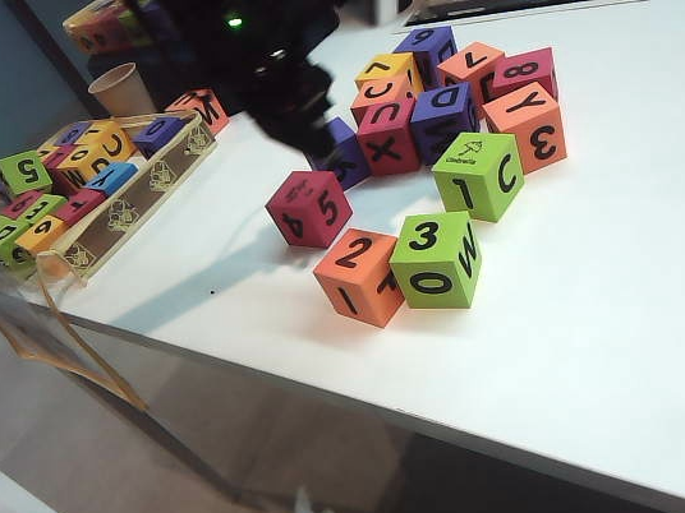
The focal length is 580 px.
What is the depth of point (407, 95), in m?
0.612
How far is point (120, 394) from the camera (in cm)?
76.5
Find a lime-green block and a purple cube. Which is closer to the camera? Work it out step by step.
Lime-green block: pixel (479, 172), depth: about 45.0 cm
Purple cube: pixel (431, 45), depth: about 63.0 cm
Compare the depths: 45.0 < 63.0
Answer: lime-green block
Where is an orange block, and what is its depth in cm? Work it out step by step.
Pixel: (354, 275)
Opposite edges: (348, 315), (376, 233)
Size in pixels = sqrt((376 - 348)^2 + (315 - 233)^2) = 87 px
Actual size: about 6.8 cm
Distance from the camera = focal length * actual size / size in pixels = 580 * 6.8 / 87 = 45.3 cm
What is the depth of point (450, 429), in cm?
36.9
